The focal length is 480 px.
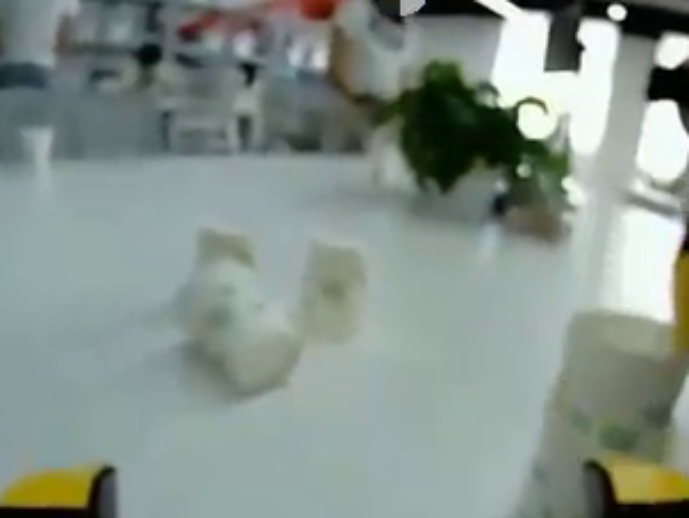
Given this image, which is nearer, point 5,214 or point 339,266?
point 339,266

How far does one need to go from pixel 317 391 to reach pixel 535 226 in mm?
713

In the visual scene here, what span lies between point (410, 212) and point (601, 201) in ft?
3.756

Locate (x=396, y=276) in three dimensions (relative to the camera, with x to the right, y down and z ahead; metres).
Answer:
(0.065, 0.021, 0.600)

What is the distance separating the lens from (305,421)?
0.315 metres

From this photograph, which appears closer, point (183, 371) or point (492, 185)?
point (183, 371)

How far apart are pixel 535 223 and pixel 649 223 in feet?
2.833

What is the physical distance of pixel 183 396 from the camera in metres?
0.315

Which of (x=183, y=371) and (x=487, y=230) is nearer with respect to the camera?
(x=183, y=371)

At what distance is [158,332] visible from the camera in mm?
388

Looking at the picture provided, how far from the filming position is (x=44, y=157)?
0.807 meters

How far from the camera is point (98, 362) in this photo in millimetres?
330

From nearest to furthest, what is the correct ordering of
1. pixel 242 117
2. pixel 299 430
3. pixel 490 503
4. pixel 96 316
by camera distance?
pixel 490 503
pixel 299 430
pixel 96 316
pixel 242 117

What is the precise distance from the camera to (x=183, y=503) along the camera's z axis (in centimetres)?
22.8

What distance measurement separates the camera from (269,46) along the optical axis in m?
4.837

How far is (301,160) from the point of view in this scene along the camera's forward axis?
1358mm

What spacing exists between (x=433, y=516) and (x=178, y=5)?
536.7 centimetres

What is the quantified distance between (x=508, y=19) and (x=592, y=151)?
6.060 feet

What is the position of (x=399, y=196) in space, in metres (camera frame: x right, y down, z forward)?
(0.122, -0.139, 1.070)

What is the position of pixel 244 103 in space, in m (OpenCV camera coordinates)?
(-0.650, -1.016, 3.002)

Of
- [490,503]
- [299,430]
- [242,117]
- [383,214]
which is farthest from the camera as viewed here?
[242,117]

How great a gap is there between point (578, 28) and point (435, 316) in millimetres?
2043

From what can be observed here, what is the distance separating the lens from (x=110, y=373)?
0.320 meters
